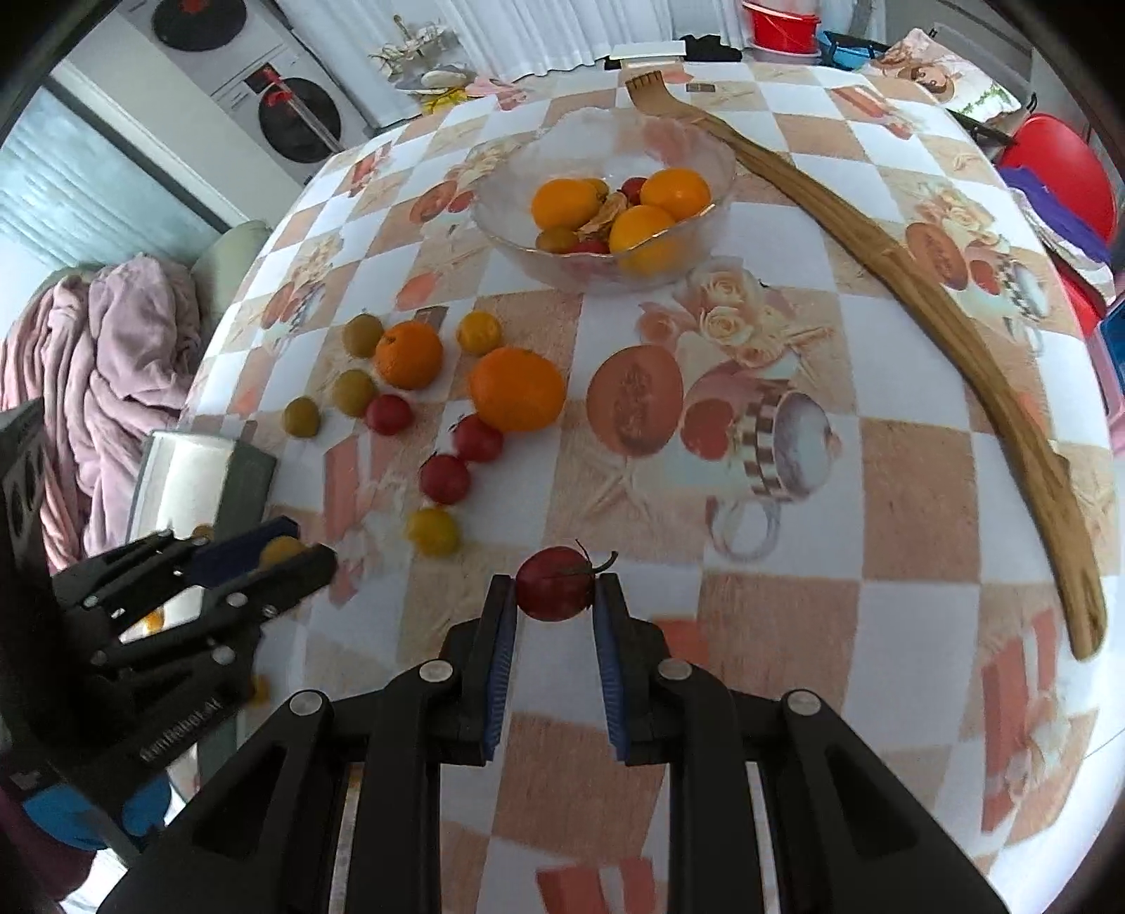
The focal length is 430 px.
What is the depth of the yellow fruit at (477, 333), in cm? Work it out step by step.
True size ≈ 2.2 cm
Edge pixels: (460, 344), (498, 321)
Size in the image = √((498 - 460)² + (344 - 321)²) = 44 px
Depth = focal length · true size / size in the image = 430 · 2.2 / 44 = 21.5 cm
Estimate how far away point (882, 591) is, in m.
0.123
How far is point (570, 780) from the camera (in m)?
0.141
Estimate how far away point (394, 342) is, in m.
0.197
